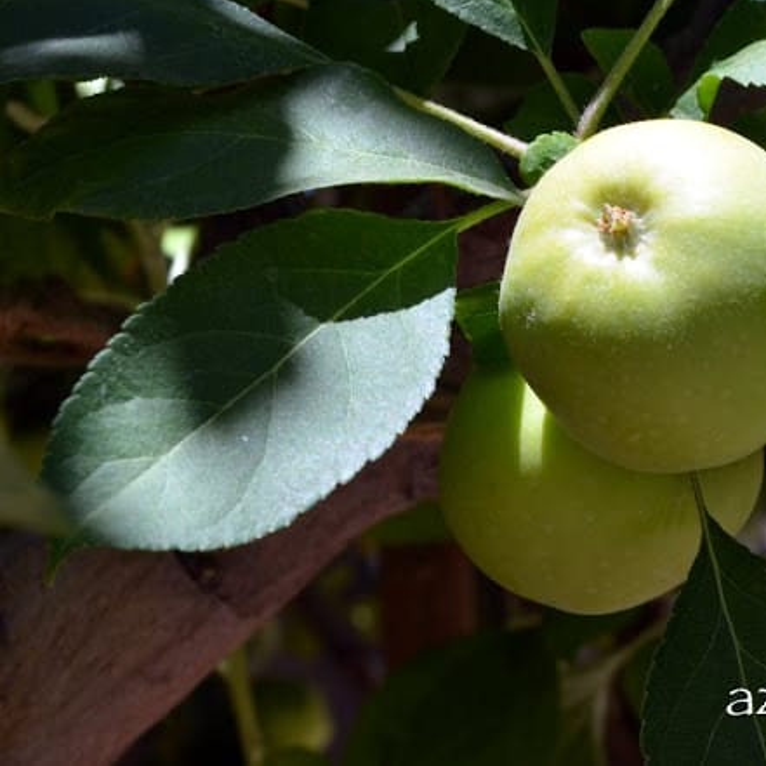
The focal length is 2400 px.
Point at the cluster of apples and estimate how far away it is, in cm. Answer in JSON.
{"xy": [706, 360], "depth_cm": 41.6}
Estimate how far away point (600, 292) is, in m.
0.42
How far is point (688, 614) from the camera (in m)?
0.47
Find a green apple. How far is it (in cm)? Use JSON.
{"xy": [669, 294], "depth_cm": 41.5}
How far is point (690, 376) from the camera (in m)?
0.42
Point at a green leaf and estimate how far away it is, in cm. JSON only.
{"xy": [257, 381], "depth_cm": 44.0}
